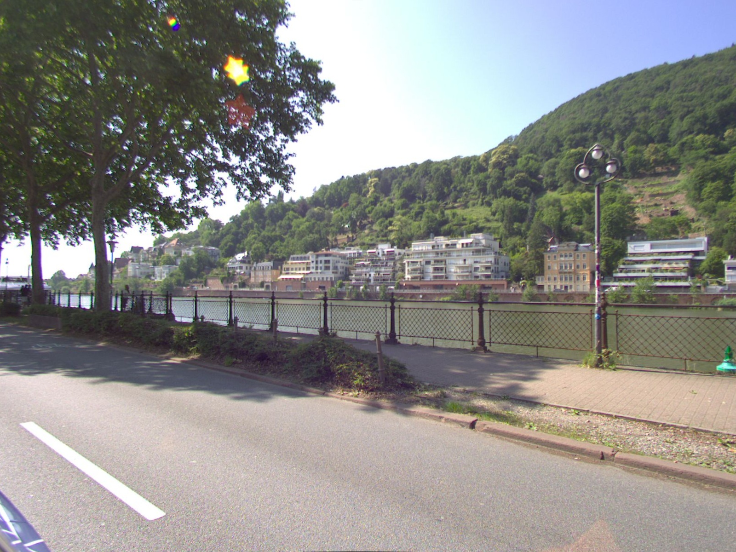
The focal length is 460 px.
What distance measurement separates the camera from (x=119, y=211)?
35.9m

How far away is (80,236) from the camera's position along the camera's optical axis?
37.6 m

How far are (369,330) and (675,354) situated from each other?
6.83 metres

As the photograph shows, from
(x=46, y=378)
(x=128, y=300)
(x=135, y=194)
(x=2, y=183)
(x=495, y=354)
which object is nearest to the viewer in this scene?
(x=46, y=378)

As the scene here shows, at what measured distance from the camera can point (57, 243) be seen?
50.0m

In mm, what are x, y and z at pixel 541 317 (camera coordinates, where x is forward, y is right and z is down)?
(9305, 3484, 815)

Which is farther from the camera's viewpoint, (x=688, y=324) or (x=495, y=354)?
(x=495, y=354)

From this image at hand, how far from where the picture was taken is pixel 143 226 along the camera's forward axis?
33.3 m

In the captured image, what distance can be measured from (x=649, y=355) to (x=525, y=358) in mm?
2169

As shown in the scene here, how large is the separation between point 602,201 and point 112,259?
22736mm

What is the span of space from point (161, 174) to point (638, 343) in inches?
1095

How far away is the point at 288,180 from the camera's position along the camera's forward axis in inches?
880

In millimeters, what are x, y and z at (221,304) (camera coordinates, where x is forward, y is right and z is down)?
(17122, -5500, 1047)

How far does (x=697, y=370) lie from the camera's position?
25.7ft

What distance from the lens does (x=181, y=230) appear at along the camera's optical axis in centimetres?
3160

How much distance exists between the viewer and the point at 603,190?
830cm

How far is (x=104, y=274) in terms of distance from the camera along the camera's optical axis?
1950cm

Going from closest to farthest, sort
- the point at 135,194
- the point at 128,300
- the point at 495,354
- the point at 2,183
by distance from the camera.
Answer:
the point at 495,354 → the point at 128,300 → the point at 135,194 → the point at 2,183

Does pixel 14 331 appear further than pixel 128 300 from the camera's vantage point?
No

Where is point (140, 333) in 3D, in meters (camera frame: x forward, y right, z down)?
(11.91, -5.95, 1.47)

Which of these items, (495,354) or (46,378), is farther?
(495,354)

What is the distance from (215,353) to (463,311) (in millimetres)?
5446

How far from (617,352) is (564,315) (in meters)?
1.11
